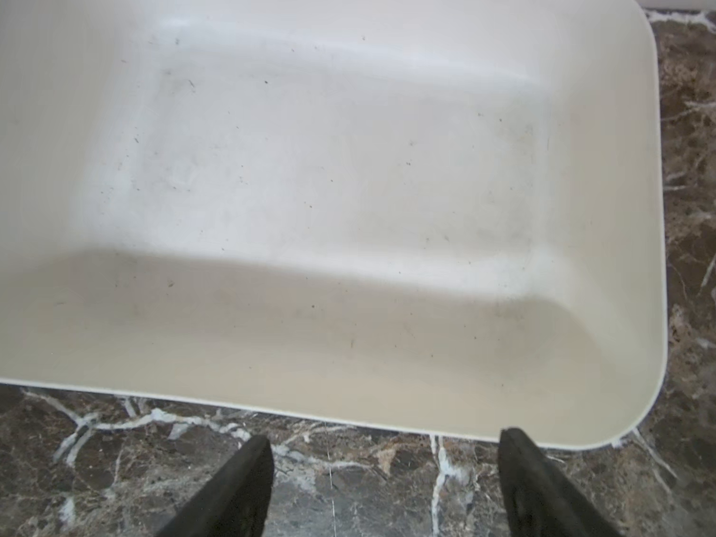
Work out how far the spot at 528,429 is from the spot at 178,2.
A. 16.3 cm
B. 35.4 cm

B

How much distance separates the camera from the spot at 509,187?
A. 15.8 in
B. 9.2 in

B

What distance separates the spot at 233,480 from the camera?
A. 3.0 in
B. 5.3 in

A

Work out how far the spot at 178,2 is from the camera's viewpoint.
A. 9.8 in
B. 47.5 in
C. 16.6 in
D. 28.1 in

A

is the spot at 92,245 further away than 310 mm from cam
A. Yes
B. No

B

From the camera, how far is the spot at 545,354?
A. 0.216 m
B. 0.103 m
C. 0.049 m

A

